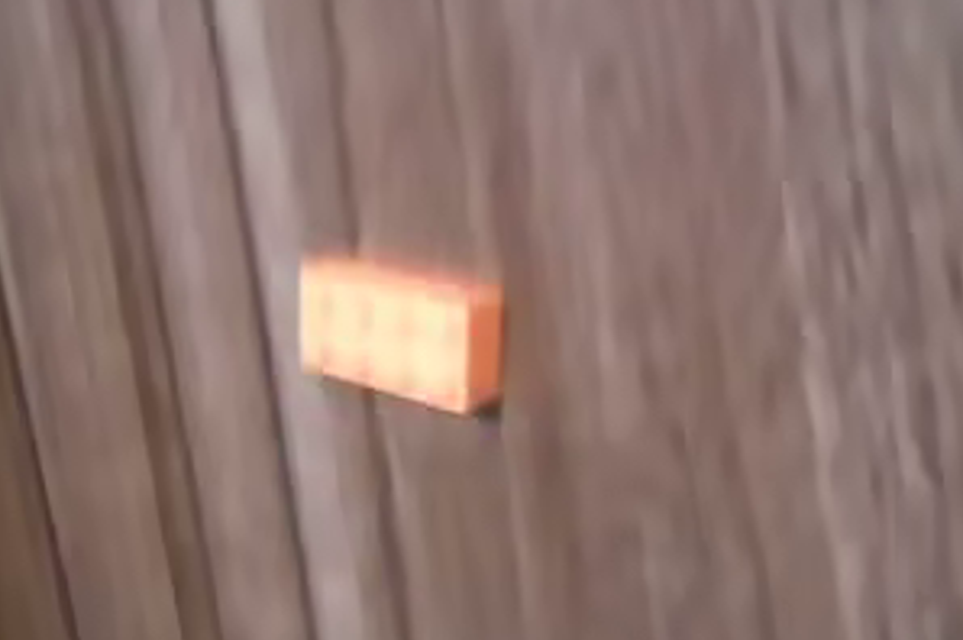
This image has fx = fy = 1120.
camera-to-brick distance = 6 in
